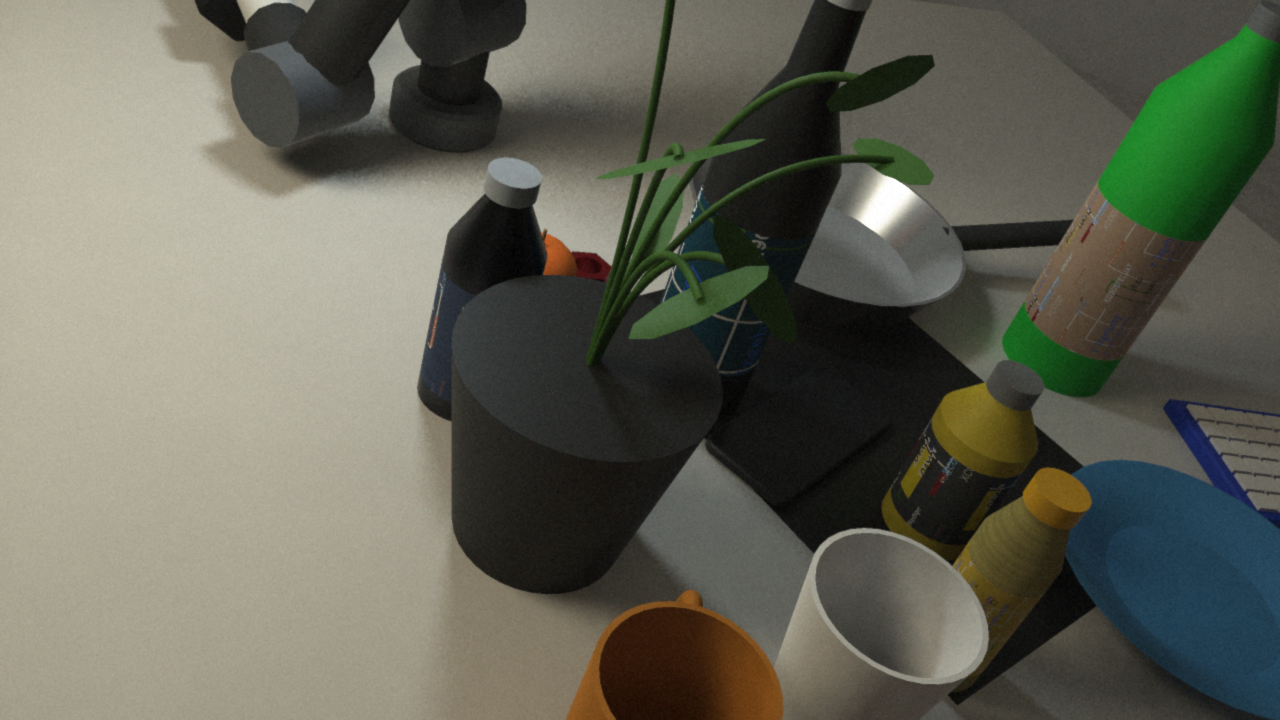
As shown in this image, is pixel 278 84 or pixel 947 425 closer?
pixel 947 425

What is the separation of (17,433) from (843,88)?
46.1 centimetres

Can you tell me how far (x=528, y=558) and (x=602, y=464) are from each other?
9.4 cm

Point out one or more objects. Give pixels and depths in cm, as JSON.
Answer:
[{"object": "mug", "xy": [677, 668], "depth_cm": 51.6}, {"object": "plate", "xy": [1184, 578], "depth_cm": 76.6}]

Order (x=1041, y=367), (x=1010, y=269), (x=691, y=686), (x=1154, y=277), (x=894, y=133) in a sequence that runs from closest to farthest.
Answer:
(x=691, y=686) < (x=1154, y=277) < (x=1041, y=367) < (x=1010, y=269) < (x=894, y=133)

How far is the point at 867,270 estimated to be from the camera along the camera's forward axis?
961 mm

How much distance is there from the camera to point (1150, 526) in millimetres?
799

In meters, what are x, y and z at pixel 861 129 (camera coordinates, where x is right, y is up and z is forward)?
(0.232, 0.241, 1.186)

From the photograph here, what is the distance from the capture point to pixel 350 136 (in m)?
0.908

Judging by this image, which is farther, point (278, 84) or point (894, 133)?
point (894, 133)

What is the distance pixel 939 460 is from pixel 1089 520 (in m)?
0.162

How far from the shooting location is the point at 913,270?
977mm

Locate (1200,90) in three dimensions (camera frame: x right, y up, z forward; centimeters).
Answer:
(38.0, 18.3, 76.8)

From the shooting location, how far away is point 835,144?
0.652m

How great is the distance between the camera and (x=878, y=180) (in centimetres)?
101.8

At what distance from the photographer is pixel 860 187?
3.358 ft

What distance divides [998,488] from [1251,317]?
1.897 feet

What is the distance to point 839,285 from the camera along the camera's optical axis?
3.053 feet
